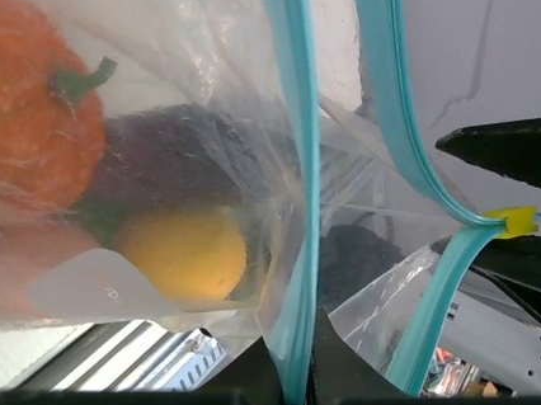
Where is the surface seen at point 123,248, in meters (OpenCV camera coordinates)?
(-0.053, 0.017, 0.182)

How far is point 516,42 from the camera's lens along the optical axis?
1.882 feet

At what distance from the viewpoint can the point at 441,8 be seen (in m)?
0.606

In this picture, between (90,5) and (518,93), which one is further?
(518,93)

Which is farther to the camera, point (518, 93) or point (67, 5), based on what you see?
point (518, 93)

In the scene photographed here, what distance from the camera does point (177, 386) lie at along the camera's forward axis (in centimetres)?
48.1

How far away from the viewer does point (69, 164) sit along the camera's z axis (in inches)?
7.01

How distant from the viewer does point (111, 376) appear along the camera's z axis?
1.355ft

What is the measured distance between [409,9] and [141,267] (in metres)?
0.565

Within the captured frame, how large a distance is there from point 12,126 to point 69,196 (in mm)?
28

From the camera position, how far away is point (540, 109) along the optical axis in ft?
1.950

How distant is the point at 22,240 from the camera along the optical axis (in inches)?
7.48

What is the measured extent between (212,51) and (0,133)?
98mm

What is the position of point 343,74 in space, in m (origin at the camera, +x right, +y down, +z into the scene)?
(0.089, -0.154, 0.608)

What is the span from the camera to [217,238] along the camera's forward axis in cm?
18.4

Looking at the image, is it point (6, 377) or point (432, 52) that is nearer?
point (6, 377)

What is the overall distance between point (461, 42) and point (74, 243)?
22.31 inches

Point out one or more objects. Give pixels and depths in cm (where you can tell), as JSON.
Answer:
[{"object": "lemon", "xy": [182, 254], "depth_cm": 17.9}, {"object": "orange pumpkin", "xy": [3, 89], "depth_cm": 17.0}, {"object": "peach", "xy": [3, 271], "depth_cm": 19.7}, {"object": "eggplant", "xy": [180, 152]}]
